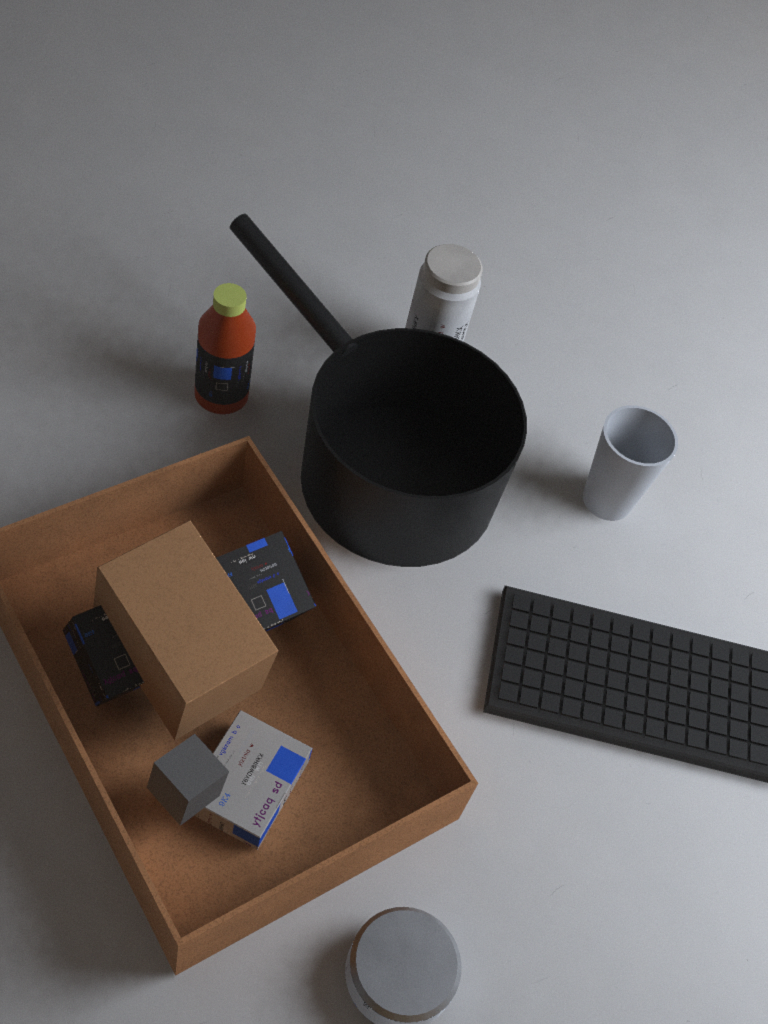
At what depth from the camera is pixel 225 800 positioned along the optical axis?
3.304ft

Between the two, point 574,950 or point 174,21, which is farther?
point 174,21

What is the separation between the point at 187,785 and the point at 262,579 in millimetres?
191

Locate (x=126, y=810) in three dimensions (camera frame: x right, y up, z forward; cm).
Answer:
(-20.5, -23.8, 101.8)

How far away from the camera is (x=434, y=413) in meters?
1.30

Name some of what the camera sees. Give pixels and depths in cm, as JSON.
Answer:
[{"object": "box", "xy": [254, 778], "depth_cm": 102.2}]

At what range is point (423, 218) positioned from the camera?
1480 millimetres

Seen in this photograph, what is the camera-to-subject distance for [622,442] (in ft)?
4.11

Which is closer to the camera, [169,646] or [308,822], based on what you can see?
[169,646]

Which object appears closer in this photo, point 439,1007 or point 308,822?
point 439,1007

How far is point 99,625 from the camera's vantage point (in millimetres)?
1015

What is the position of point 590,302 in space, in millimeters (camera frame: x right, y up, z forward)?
(234, 237, 1444)

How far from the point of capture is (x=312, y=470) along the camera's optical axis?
1172 mm

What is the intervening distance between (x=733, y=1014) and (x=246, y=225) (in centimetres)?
81.3

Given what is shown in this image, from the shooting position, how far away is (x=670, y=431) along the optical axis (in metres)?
1.21

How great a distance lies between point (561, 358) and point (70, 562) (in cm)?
57.4

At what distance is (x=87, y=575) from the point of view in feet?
3.72

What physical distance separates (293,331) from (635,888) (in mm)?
655
